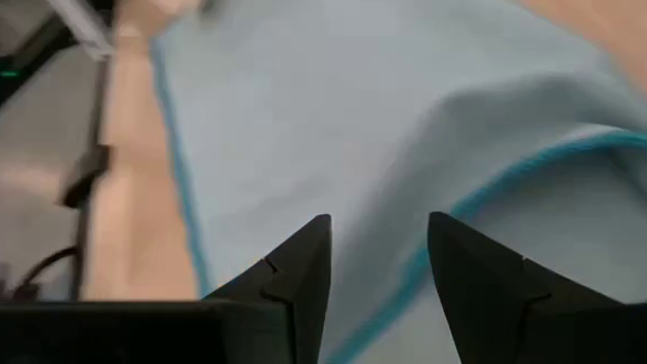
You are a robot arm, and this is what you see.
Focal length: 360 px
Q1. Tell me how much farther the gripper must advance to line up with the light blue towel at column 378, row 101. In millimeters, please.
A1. 78 mm more.

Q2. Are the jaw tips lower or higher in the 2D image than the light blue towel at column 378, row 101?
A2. The jaw tips are lower in the 2D image.

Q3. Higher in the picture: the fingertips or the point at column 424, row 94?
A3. The point at column 424, row 94 is higher in the picture.

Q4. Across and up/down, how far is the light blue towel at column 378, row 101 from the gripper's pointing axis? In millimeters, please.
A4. Move the gripper 6 mm to the right and 24 mm up.

